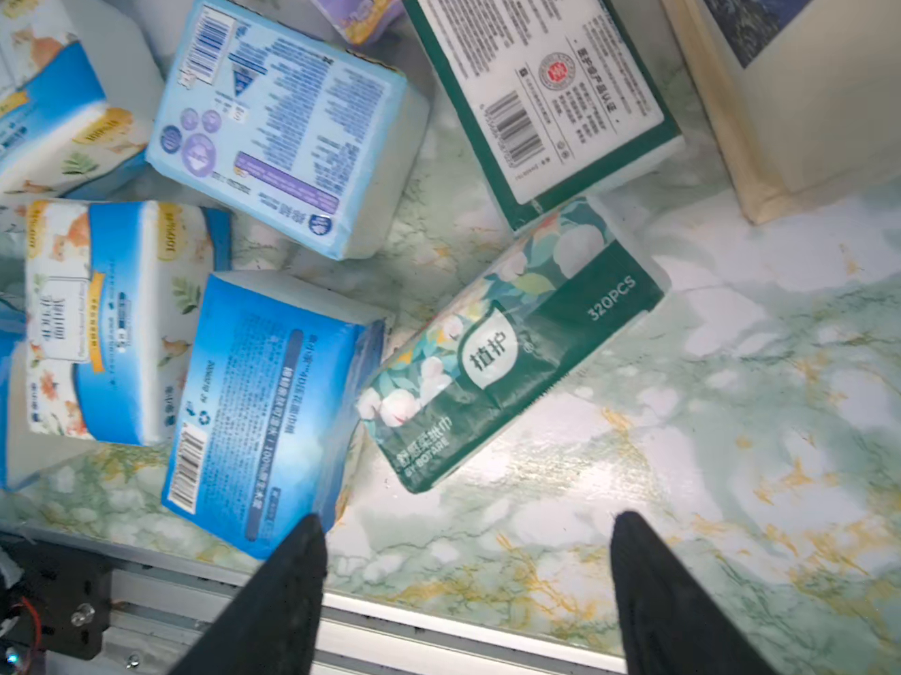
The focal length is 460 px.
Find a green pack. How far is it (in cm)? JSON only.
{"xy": [561, 292], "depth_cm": 19.2}
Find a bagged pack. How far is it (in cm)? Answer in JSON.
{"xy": [120, 260], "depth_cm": 25.8}
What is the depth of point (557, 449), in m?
0.283
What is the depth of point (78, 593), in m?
0.333
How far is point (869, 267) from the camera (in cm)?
25.2
